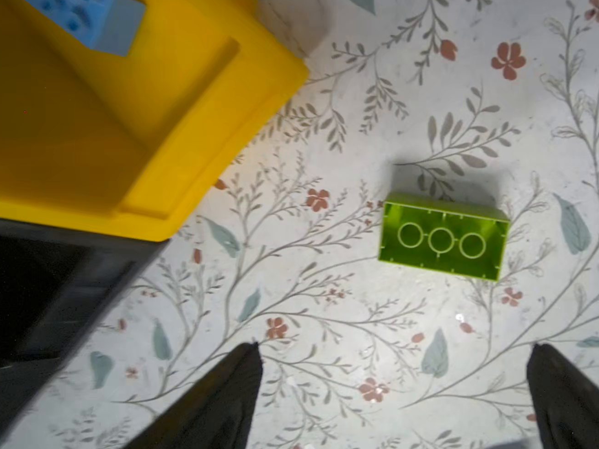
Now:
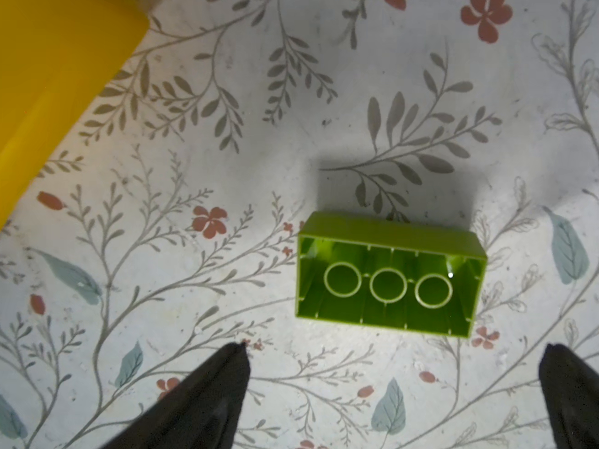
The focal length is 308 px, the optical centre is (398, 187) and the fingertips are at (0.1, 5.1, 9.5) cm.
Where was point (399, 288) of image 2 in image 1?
[448, 242]
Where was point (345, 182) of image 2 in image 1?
[411, 173]
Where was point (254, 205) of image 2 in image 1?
[348, 188]
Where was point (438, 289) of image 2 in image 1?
[476, 244]
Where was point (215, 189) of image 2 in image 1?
[323, 177]
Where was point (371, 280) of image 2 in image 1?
[429, 236]
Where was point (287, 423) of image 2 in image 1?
[357, 361]
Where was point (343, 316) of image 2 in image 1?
[409, 261]
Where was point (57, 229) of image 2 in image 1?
[219, 202]
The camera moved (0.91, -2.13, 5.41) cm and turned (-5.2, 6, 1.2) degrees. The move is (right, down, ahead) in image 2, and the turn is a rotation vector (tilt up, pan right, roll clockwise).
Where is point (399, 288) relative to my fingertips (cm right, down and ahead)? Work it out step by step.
Match in image 1: (448, 242)
Lens distortion: small
Corrected for the turn = (448, 242) rotated by (5.2, -6, -1.2) degrees = (416, 212)
Shift in y = 212 - 288 = -76 px
Pixels from centre = 212 - 187 = 25 px
Depth = (focal length × move down - pixels from centre × move ahead) / shift = (308 × (-2.13) - 25 × 5.41) / (-76) = (-656.04 - 135.25) / (-76) = -791.29 / (-76) = 10.4 cm
Right of the camera ≈ 0.0 cm
Down from the camera ≈ 3.2 cm
Offset = (right, down, depth) - fingertips = (0.0, 3.2, 10.4) - (0.1, 5.1, 9.5) = (-0.1, -1.9, 0.9) cm
Between the fingers? no
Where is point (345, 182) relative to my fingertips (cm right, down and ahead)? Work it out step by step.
Match in image 1: (411, 173)
Lens distortion: small
Corrected for the turn = (411, 173) rotated by (5.2, -6, -1.2) degrees = (378, 145)
Shift in y = 145 - 182 = -37 px
Pixels from centre = 145 - 187 = -42 px
Depth = (focal length × move down - pixels from centre × move ahead) / shift = (308 × (-2.13) - (-42) × 5.41) / (-37) = (-656.04 - (-227.22)) / (-37) = -428.82 / (-37) = 11.6 cm
Right of the camera = (x - centre x) × depth / focal length = (345 - 398) × 11.6 / 308 = -2.0 cm
Down from the camera = (y - centre y) × depth / focal length = (182 - 187) × 11.6 / 308 = -0.2 cm
Offset = (right, down, depth) - fingertips = (-2.0, -0.2, 11.6) - (0.1, 5.1, 9.5) = (-2.1, -5.3, 2.1) cm
Between the fingers? no
